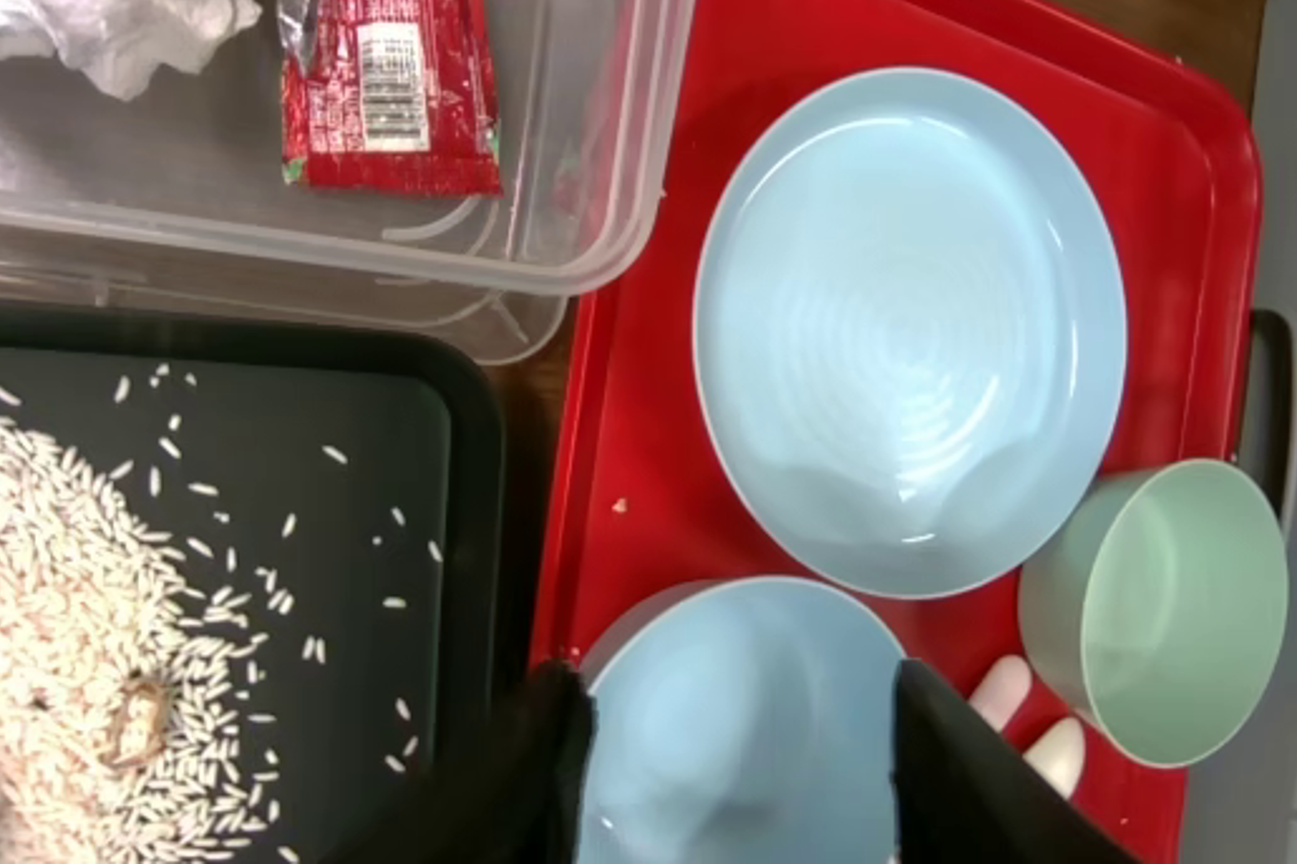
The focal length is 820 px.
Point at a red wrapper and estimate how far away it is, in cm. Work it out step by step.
Position in the image: (391, 117)
Endpoints: (283, 76), (492, 76)
Span in the image = 492 − 283 = 209 px
Real span ≈ 5.3 cm
Distance from the camera = focal length × real span ÷ span in the image = 820 × 5.3 ÷ 209 = 20.8 cm
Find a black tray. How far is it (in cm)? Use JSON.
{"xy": [305, 386], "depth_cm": 22.5}
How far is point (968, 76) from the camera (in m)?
0.315
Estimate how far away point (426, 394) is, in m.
0.238
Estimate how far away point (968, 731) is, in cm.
7.4
